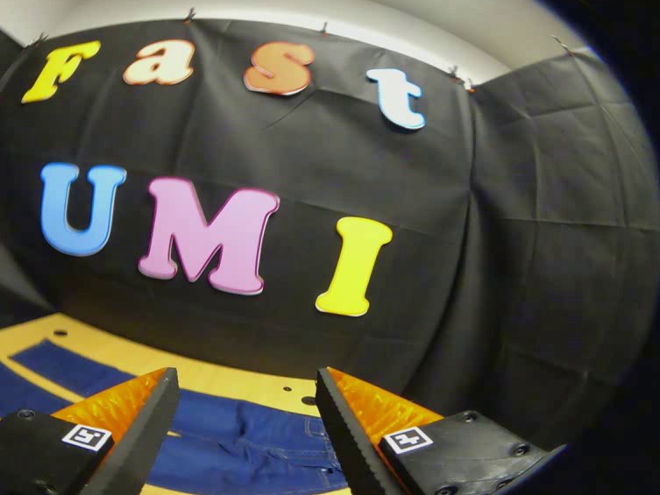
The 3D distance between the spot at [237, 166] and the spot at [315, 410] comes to seventy-six centimetres.
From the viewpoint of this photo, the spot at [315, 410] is sixty-three centimetres away.
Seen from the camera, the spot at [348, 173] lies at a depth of seventy-two centimetres.
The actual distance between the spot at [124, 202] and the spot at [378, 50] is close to ninety-six centimetres.
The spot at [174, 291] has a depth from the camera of sixty-nine centimetres.
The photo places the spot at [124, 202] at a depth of sixty-two centimetres.
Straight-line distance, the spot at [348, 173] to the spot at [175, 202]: forty-seven centimetres.
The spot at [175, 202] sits sixty-four centimetres from the camera.
